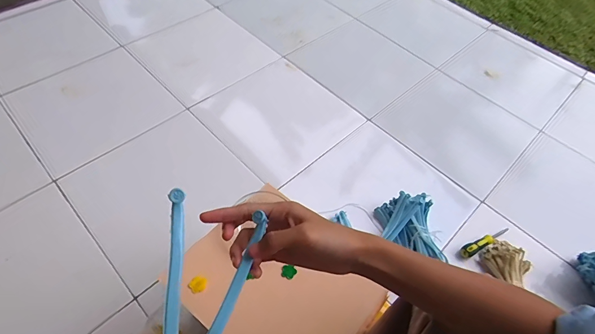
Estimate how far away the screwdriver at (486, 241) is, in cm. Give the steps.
Opposite edges: (462, 258), (507, 227)
Real size across the view ≈ 13.4 cm
Apparent size = √((507 − 462)² + (258 − 227)²) = 55 px
Focal length ≈ 350 px
Depth = focal length × real size ÷ apparent size = 350 × 13.4 ÷ 55 = 85.3 cm
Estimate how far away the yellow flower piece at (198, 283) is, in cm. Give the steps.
Opposite edges: (187, 284), (207, 284)
Real size across the view ≈ 2.9 cm
Apparent size = 207 − 187 = 20 px
Depth = focal length × real size ÷ apparent size = 350 × 2.9 ÷ 20 = 50.8 cm
